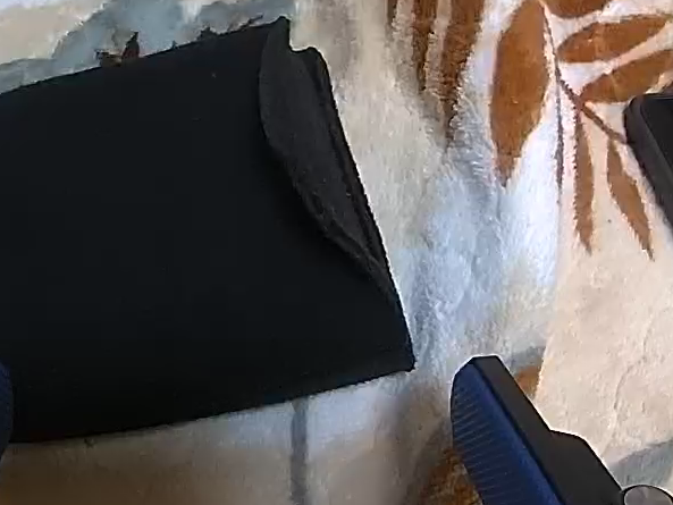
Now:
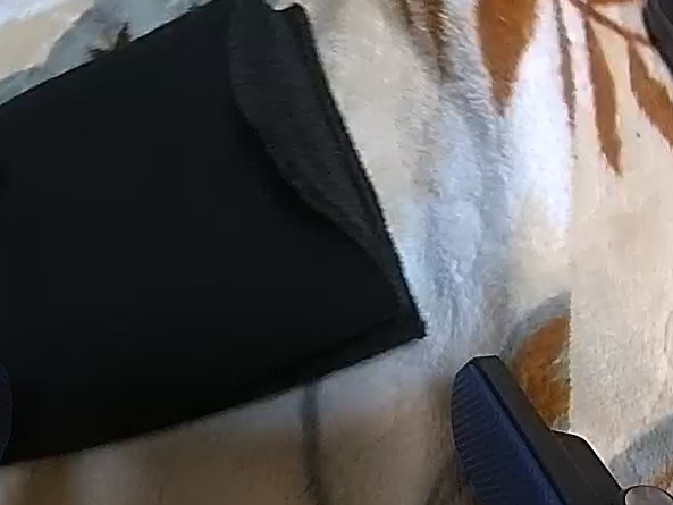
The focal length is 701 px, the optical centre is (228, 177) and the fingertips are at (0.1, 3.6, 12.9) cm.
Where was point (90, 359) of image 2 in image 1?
[95, 352]
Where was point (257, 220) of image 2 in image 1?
[274, 243]
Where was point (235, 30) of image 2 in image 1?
[265, 65]
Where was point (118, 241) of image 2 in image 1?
[133, 242]
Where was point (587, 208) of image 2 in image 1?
[562, 276]
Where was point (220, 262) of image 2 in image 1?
[236, 277]
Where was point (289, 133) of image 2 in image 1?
[312, 170]
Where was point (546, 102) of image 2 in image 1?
[543, 180]
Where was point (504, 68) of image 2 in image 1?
[510, 145]
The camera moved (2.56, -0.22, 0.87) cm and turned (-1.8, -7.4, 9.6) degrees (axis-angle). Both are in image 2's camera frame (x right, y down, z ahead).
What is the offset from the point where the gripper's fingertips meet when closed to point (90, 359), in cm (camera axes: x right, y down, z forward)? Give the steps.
Same point in image 1: (95, 352)
Lens distortion: small
Without the rotation = (95, 352) rotated by (1.8, 7.4, -9.6) degrees = (216, 338)
Parallax in x = 216 - 90 = 126 px
Pixels from centre = 216 - 228 = -12 px
Depth = (focal length * move right - pixels from centre * move ahead) / parallax = (701 * 2.56 - (-12) * 0.87) / 126 = (1794.56 - (-10.44)) / 126 = 1805 / 126 = 14.3 cm
Right of the camera: about -2.9 cm
Down from the camera: about 3.9 cm
Offset = (right, down, depth) - fingertips = (-2.9, 3.9, 14.3) - (0.1, 3.6, 12.9) = (-3.0, 0.3, 1.4) cm
Between the fingers? maybe
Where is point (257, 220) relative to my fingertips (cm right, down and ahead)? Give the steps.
Same point in image 1: (274, 243)
Lens distortion: small
Without the rotation = (274, 243) rotated by (1.8, 7.4, -9.6) degrees = (374, 206)
Parallax in x = 374 - 257 = 117 px
Pixels from centre = 374 - 228 = 146 px
Depth = (focal length * move right - pixels from centre * move ahead) / parallax = (701 * 2.56 - 146 * 0.87) / 117 = (1794.56 - 127.02) / 117 = 1667.54 / 117 = 14.3 cm
Right of the camera = (x - centre x) * depth / focal length = (257 - 228) * 14.3 / 701 = 0.6 cm
Down from the camera = (y - centre y) * depth / focal length = (220 - 177) * 14.3 / 701 = 0.9 cm
Offset = (right, down, depth) - fingertips = (0.6, 0.9, 14.3) - (0.1, 3.6, 12.9) = (0.5, -2.7, 1.4) cm
Between the fingers? no
